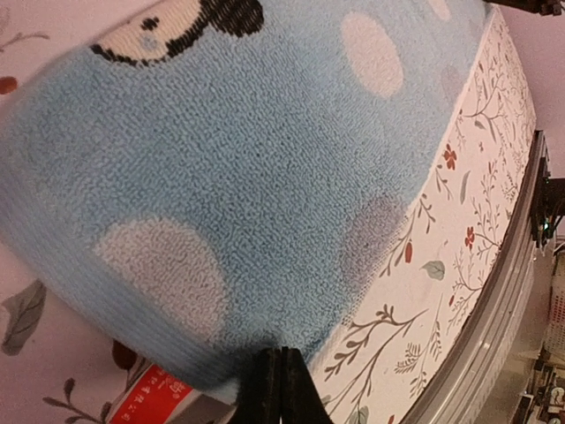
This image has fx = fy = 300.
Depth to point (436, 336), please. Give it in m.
approximately 0.164 m
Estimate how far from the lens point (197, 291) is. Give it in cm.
approximately 8.5 cm
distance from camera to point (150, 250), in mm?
approximately 78 mm
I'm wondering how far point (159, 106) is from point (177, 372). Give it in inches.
approximately 3.2 in
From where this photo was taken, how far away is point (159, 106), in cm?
approximately 8.0 cm
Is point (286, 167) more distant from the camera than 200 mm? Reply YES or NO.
NO
